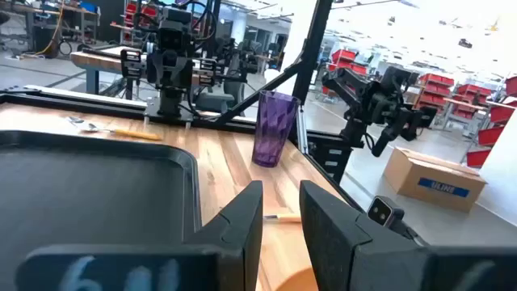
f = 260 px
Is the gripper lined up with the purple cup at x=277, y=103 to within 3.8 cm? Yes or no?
no
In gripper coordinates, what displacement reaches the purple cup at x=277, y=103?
2.4 cm right; 4.4 cm down; 44.4 cm forward
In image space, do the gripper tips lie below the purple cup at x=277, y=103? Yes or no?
yes
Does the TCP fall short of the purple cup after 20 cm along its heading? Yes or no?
yes
